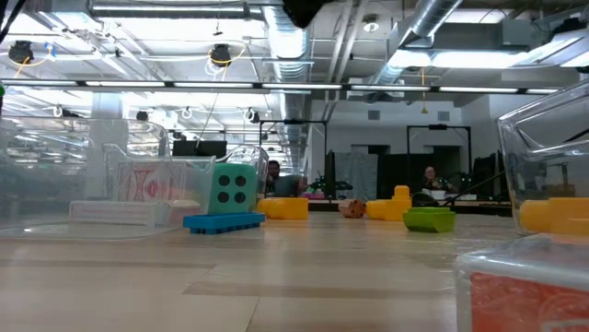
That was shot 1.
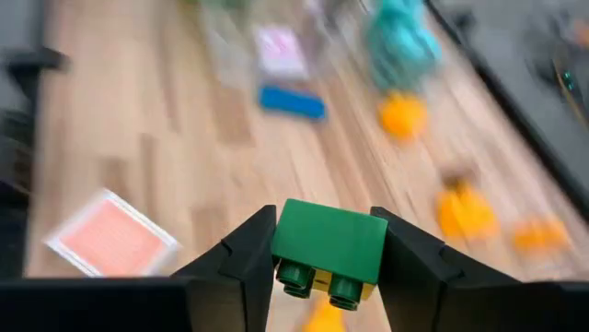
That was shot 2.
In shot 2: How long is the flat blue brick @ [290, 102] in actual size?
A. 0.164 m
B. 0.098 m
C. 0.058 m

B. 0.098 m

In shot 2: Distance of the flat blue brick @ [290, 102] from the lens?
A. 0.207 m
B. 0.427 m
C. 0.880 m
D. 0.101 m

B. 0.427 m

